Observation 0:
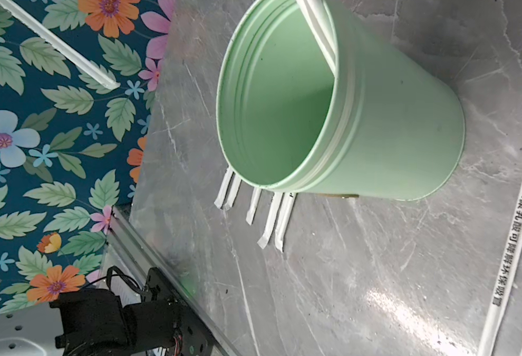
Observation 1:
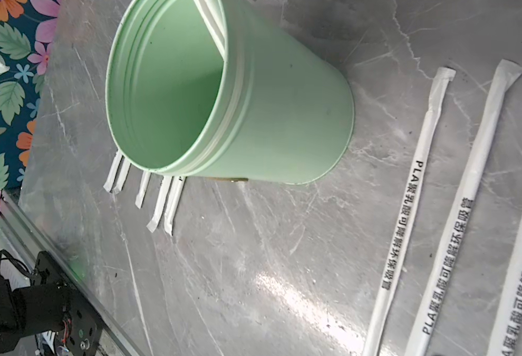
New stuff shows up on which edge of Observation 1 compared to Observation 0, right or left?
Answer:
right
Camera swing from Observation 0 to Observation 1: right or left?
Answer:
right
